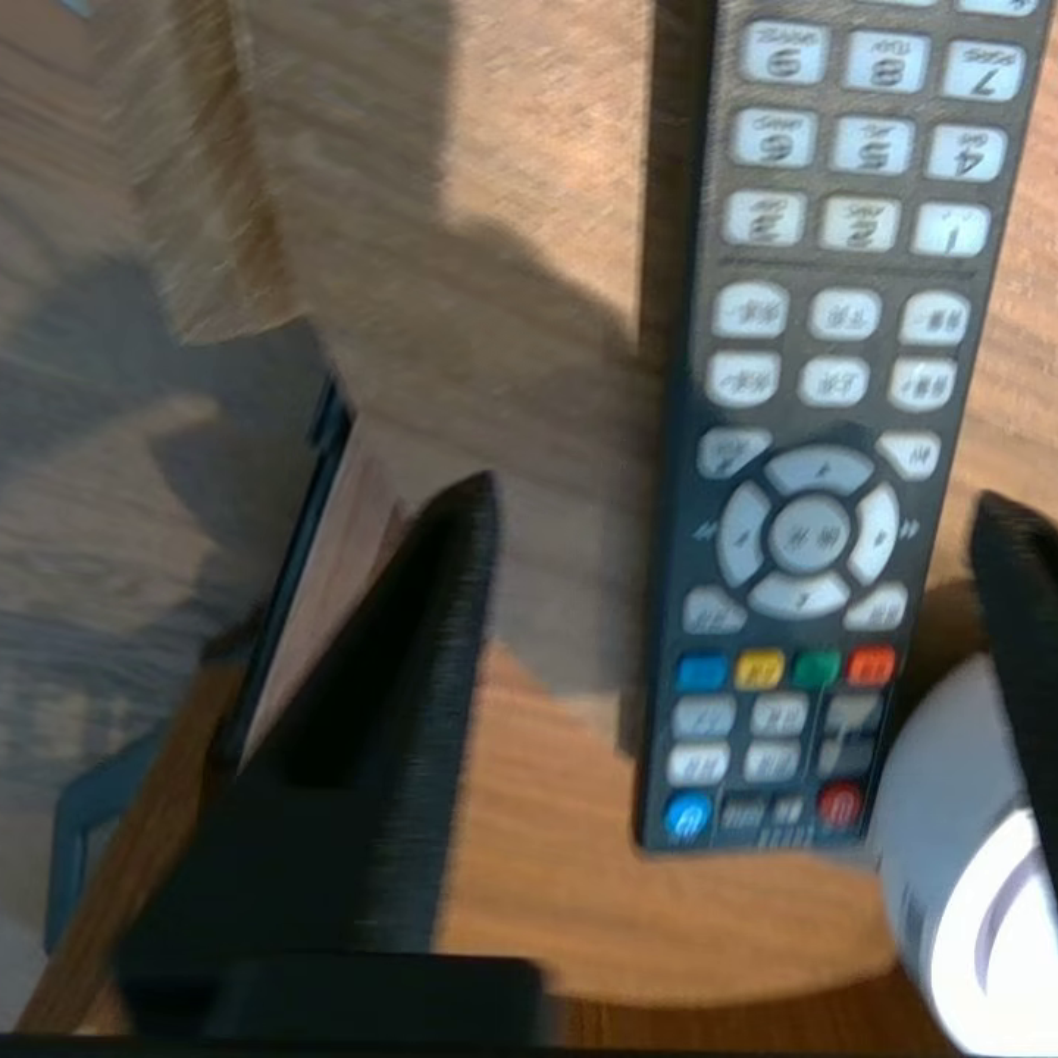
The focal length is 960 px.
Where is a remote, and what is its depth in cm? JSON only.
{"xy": [872, 90], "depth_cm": 13.1}
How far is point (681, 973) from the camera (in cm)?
35.9
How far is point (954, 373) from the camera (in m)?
0.15
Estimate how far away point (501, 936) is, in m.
0.34
